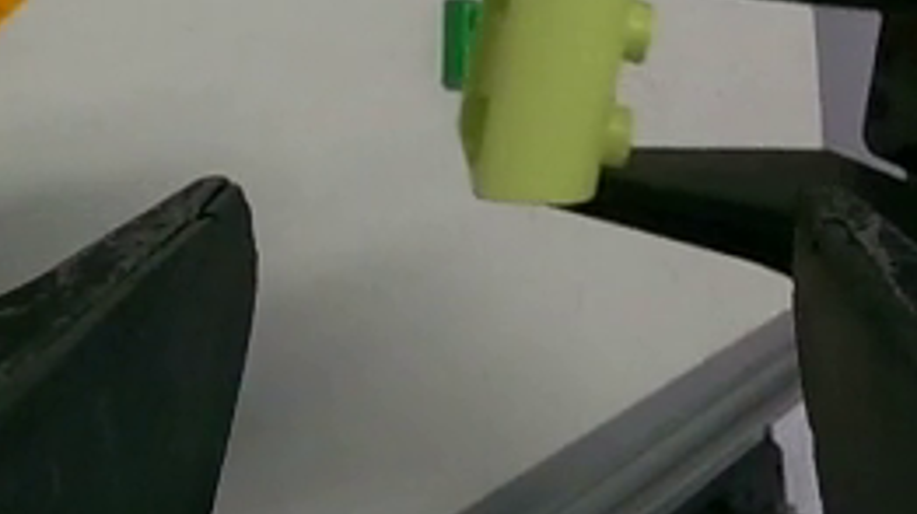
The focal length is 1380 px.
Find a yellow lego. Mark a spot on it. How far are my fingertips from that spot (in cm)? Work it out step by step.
Where the fingertips would meet: at (519, 213), depth ~ 14.9 cm
Yellow lego: at (544, 124), depth ~ 18.9 cm
Ahead = object depth - fingertip depth = 18.9 - 14.9 = 4.0 cm
Right of the fingertips ~ 0.2 cm
Down from the fingertips ~ -0.8 cm
Distance = sqrt(ahead**2 + right**2 + down**2) = sqrt(4.0**2 + 0.2**2 + (-0.8)**2) = 4.1 cm
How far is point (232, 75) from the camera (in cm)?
40.7
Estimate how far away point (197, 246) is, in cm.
12.7
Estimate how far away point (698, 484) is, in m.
0.65
